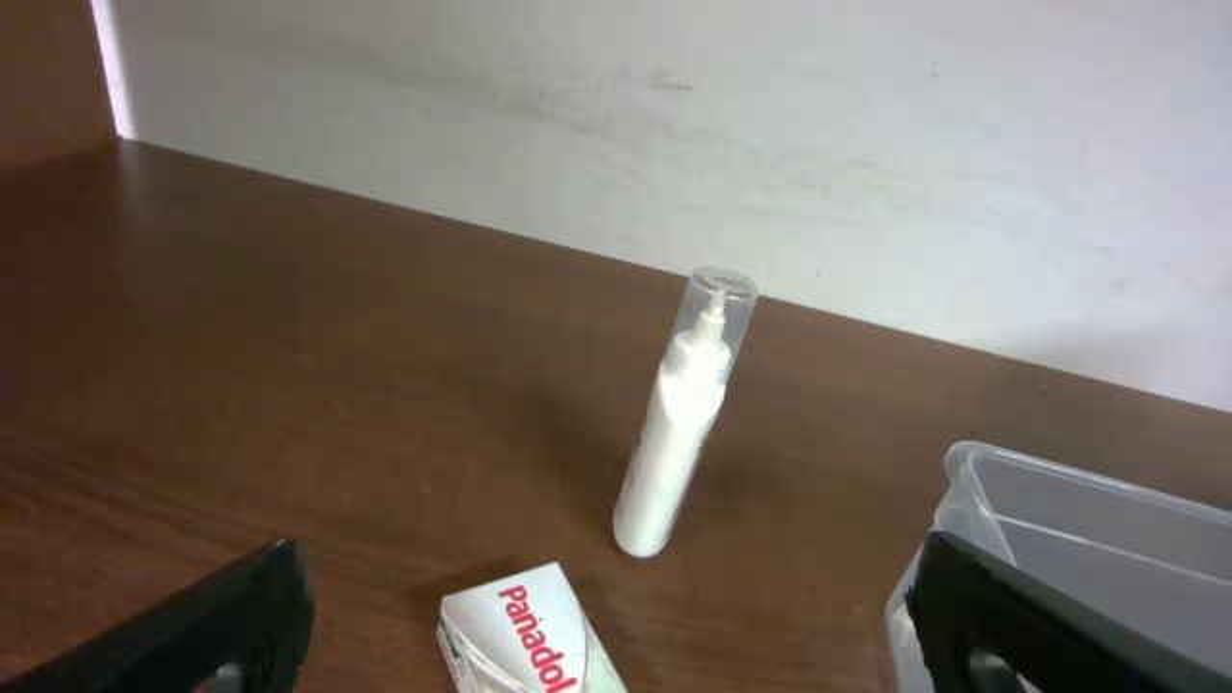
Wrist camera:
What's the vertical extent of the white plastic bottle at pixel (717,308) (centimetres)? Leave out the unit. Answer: 14.2
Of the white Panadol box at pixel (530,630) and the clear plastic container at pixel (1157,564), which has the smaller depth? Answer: white Panadol box
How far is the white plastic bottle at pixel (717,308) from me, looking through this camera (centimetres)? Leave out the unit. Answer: 25.7
